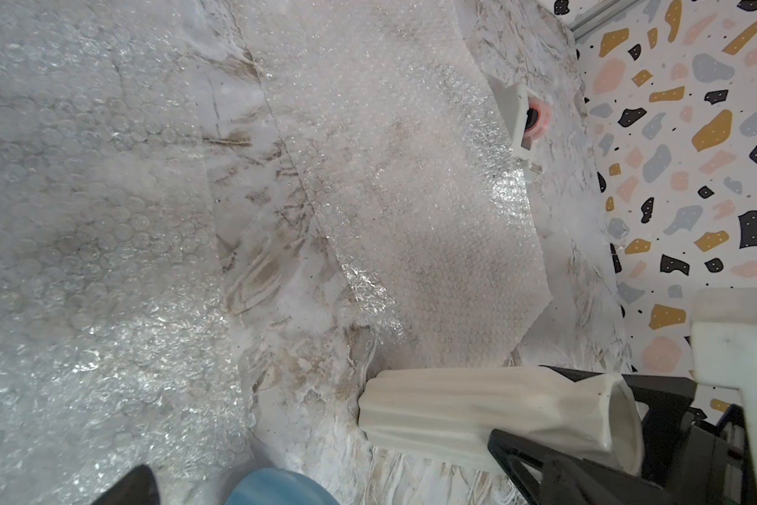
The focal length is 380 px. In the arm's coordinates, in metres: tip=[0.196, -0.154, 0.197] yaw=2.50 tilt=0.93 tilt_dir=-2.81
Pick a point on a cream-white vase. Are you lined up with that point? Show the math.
Cream-white vase: pixel (430, 412)
Where the gripper would land if it went straight down: (176, 405)
Offset right in the picture ≈ 0.135 m
Offset up in the picture ≈ -0.007 m
Picture right, in the arm's axes = (cos(yaw), sin(yaw)) = (cos(2.50), sin(2.50)) = (-0.801, 0.598)
Picture up, in the arm's axes = (-sin(yaw), cos(yaw)) = (-0.598, -0.801)
Move = offset right · picture right + offset up · picture up = 0.135 · (-0.801, 0.598) + (-0.007) · (-0.598, -0.801) = (-0.104, 0.086) m
Goal = tip + move = (0.196, -0.154) + (-0.104, 0.086) = (0.092, -0.068) m
Distance to move = √((-0.104)² + 0.086²) = 0.135 m
Lined up (within 0.02 m)? 0.135 ≥ 0.02, so no
